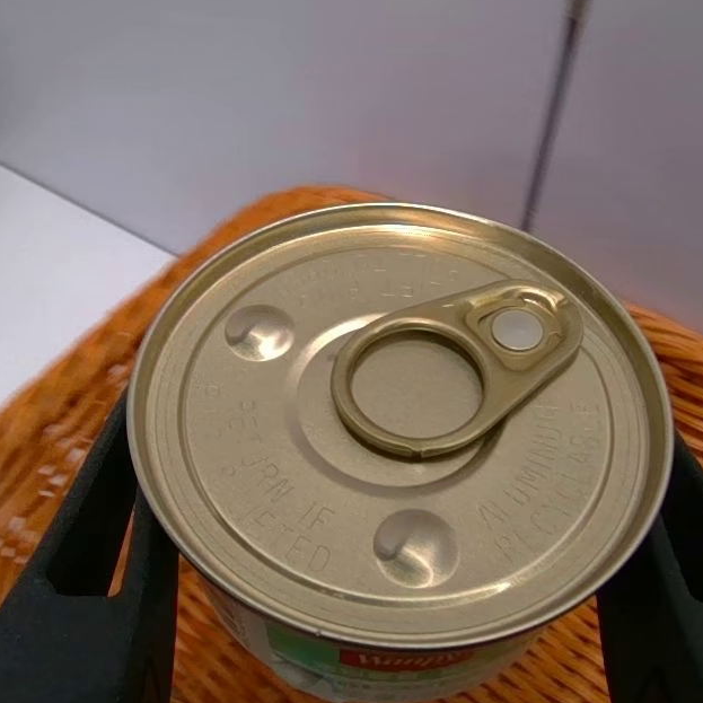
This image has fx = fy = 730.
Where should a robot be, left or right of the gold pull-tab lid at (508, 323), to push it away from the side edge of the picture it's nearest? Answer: right
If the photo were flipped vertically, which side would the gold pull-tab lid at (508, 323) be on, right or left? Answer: right
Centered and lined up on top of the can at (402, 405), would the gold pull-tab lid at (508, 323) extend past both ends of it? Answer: no
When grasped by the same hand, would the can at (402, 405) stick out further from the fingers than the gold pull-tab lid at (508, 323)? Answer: yes
